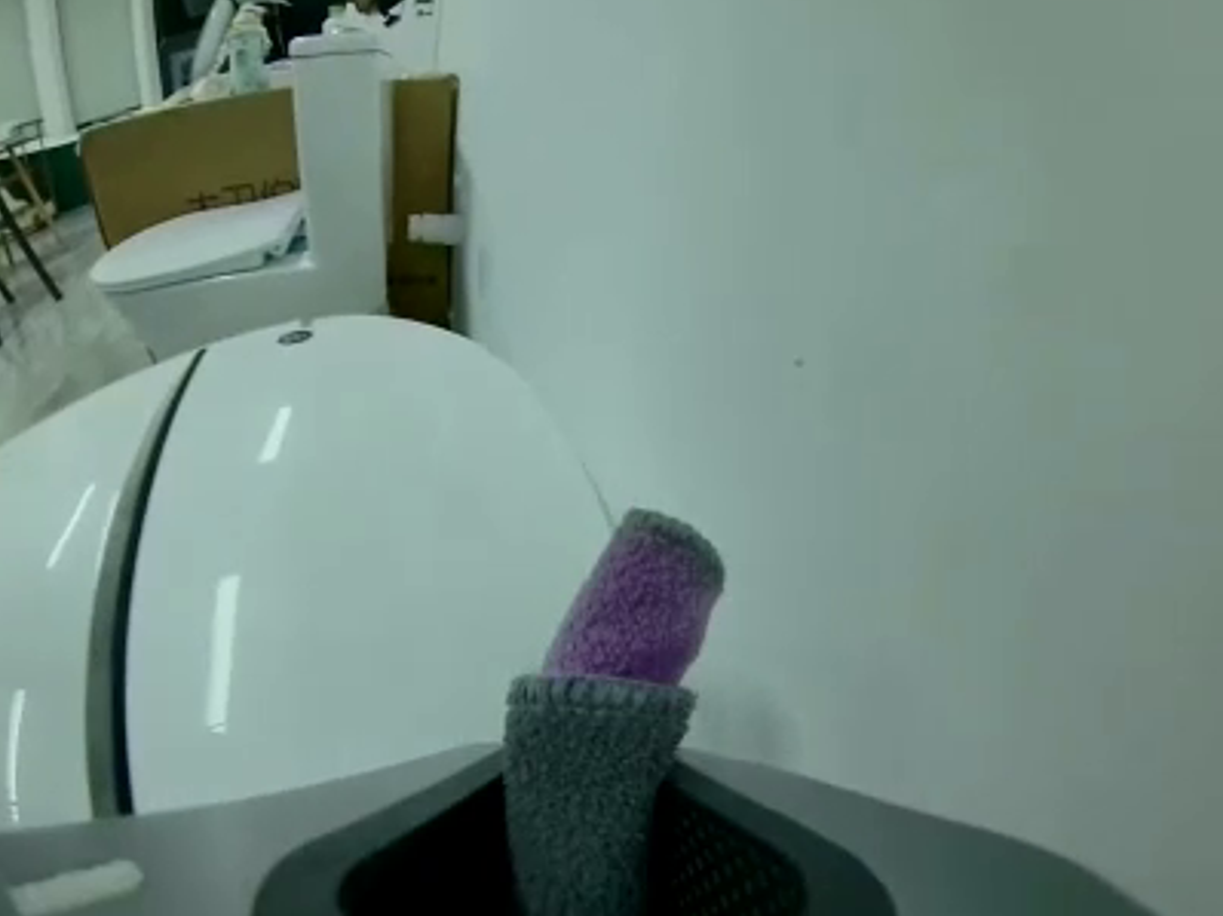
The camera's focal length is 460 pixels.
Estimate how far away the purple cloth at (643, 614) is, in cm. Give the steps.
Physical size ≈ 2.7 cm
Edges: (584, 585), (699, 643)
Apparent size = √((699 - 584)² + (643 - 585)²) = 129 px
Depth = focal length × physical size / apparent size = 460 × 2.7 / 129 = 9.6 cm
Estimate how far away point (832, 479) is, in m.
0.107
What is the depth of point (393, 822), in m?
0.064
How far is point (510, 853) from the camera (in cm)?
7.9
